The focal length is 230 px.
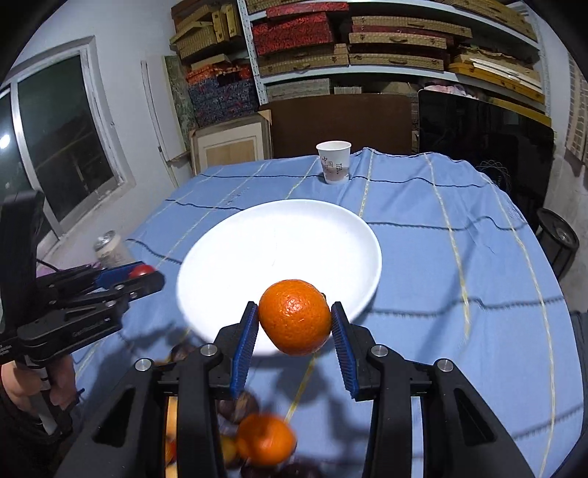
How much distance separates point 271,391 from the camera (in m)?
0.183

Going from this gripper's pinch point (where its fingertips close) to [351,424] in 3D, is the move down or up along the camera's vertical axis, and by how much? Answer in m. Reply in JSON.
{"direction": "down", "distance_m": 0.111}

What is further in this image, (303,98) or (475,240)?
(303,98)

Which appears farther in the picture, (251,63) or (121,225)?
(121,225)

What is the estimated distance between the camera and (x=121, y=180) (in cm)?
108.0

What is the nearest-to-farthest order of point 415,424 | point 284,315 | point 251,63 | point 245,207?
1. point 284,315
2. point 415,424
3. point 245,207
4. point 251,63

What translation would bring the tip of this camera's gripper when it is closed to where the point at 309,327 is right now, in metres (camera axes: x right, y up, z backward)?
(0.006, -0.001, 0.022)

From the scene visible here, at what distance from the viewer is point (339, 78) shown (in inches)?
39.52

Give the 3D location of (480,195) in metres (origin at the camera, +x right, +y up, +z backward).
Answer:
(0.384, 0.114, -0.342)

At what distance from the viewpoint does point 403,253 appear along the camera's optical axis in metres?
0.286

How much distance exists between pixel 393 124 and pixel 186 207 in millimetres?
1109

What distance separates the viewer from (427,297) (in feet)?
0.739

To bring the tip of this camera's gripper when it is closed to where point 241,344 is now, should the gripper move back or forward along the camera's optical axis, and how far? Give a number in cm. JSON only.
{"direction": "back", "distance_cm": 4.8}

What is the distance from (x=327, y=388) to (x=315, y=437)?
1.91 inches

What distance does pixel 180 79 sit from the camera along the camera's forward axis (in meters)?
1.151

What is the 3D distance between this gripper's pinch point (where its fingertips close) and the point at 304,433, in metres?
0.121

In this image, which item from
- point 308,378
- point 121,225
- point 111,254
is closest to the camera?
point 308,378

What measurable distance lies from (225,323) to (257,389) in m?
0.084

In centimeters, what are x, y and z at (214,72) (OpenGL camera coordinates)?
(-57.8, 127.0, -117.0)

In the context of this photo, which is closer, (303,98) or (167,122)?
(303,98)

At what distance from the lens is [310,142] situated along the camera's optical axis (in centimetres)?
121.8

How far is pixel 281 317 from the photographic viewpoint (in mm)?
108

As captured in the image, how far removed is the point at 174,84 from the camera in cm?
112.8

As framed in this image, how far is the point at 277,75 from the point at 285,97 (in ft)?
0.522

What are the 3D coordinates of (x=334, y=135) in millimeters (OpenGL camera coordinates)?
(223, 653, -1154)

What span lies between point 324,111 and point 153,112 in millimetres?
1120

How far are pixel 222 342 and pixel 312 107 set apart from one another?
1.331 meters
